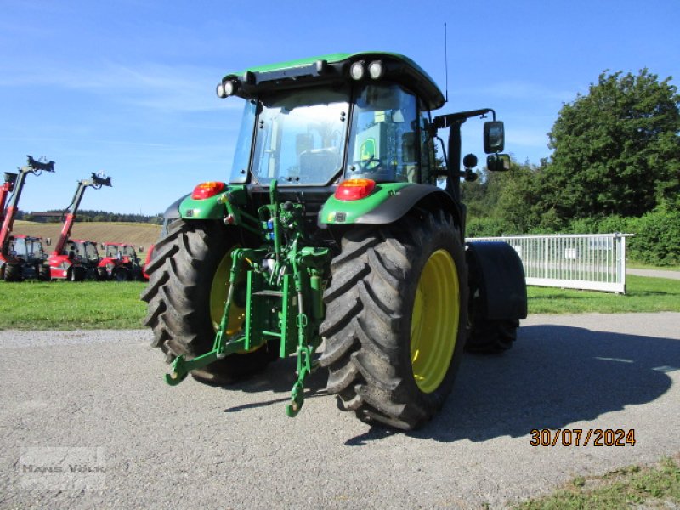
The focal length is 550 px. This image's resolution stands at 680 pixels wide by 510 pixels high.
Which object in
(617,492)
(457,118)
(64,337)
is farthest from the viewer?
(64,337)

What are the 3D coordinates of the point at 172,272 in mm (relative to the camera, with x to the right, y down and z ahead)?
(-1309, 137, 4340)

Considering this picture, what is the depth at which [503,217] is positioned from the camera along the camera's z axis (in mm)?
46219

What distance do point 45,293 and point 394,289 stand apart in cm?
1259

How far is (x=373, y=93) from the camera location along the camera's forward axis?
4422 mm

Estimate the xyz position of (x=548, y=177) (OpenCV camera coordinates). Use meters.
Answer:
(16.24, -6.05, 43.09)

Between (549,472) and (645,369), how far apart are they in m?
3.41

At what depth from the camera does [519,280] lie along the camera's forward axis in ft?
19.8

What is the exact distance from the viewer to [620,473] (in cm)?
314

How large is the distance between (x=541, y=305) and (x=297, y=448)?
31.4 feet

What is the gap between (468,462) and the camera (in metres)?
3.24

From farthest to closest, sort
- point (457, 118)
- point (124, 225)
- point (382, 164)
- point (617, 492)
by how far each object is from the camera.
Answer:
1. point (124, 225)
2. point (457, 118)
3. point (382, 164)
4. point (617, 492)

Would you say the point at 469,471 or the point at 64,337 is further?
the point at 64,337

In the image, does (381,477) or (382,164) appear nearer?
(381,477)

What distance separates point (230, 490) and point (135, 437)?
3.29 ft

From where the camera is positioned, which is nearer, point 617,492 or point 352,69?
point 617,492

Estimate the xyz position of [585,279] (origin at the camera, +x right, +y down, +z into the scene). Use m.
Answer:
(7.37, 0.73, 16.64)

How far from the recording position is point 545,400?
4.60m

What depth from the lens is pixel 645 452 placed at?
3.47 meters

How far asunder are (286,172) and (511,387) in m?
2.79

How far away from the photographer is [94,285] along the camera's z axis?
1738cm

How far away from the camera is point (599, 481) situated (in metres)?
3.04

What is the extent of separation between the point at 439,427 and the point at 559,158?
42947mm
